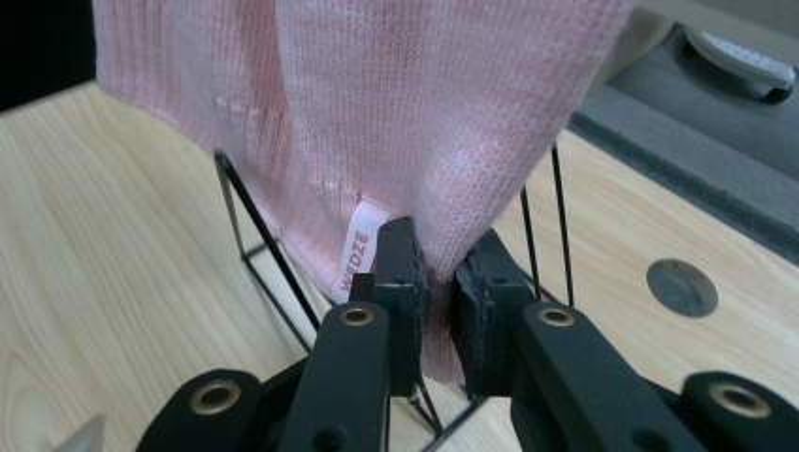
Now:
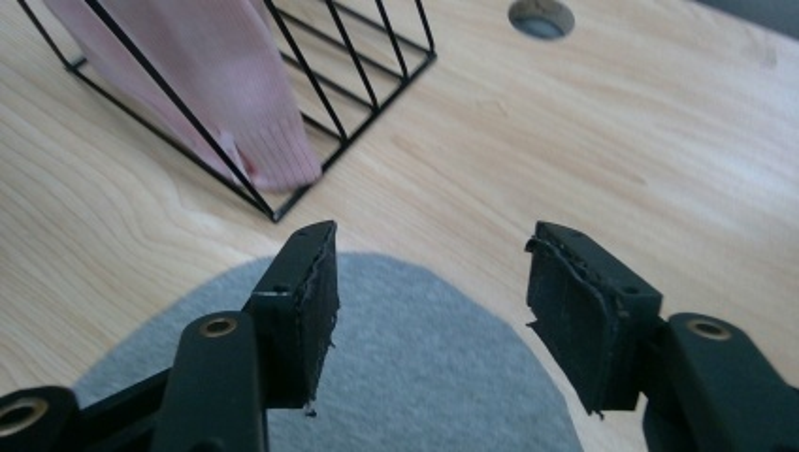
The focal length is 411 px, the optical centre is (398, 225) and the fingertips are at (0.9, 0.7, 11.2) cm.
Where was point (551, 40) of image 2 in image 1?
[691, 317]
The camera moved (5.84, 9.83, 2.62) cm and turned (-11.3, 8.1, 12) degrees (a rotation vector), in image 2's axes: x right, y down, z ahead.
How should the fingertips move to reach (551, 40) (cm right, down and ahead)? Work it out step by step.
In image 1: (691, 317)
Lens distortion: small
Without the rotation = (691, 317) rotated by (11.3, -8.1, -12) degrees = (612, 180)
Disparity in y = 180 - 40 = 140 px
Pixels from centre = 180 - 225 = -45 px
Depth = (focal length * move down - pixels from centre * move ahead) / disparity = (411 * 9.83 - (-45) * 2.62) / 140 = (4040.13 - (-117.9)) / 140 = 4158.03 / 140 = 29.7 cm
Right of the camera = (x - centre x) * depth / focal length = (551 - 398) * 29.7 / 411 = 11.1 cm
Down from the camera = (y - centre y) * depth / focal length = (40 - 225) * 29.7 / 411 = -13.4 cm
Offset = (right, down, depth) - fingertips = (11.1, -13.4, 29.7) - (0.9, 0.7, 11.2) = (10.2, -14.1, 18.5) cm
Would the fingertips close on that exact spot? no
